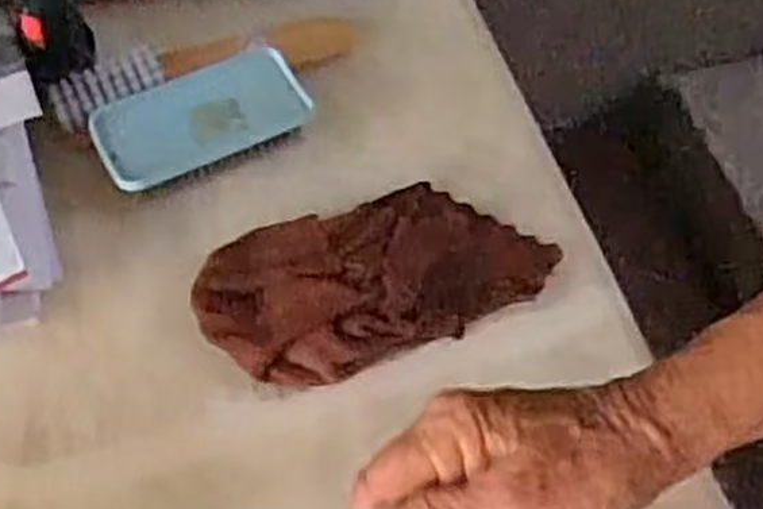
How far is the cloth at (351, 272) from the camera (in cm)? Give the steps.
Edges: (212, 345), (558, 246)
Physical size ≈ 20.3 cm
Apparent size = √((558 − 212)² + (345 − 246)²) = 360 px
Focal length ≈ 1040 px
Depth = focal length × physical size / apparent size = 1040 × 20.3 / 360 = 58.6 cm
